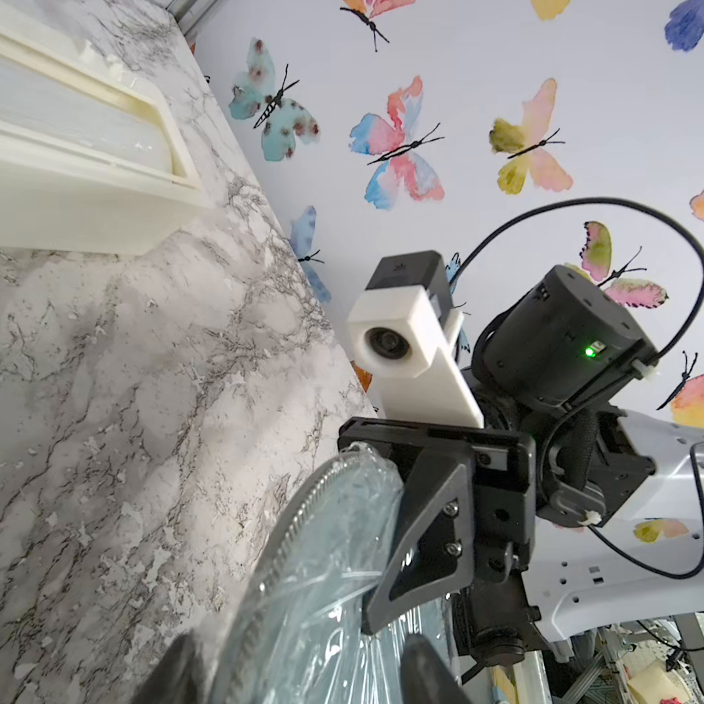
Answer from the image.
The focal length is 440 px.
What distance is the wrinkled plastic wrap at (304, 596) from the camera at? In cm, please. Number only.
10.5
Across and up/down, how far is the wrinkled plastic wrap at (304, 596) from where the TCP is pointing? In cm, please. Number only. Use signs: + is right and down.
0.2, -0.1
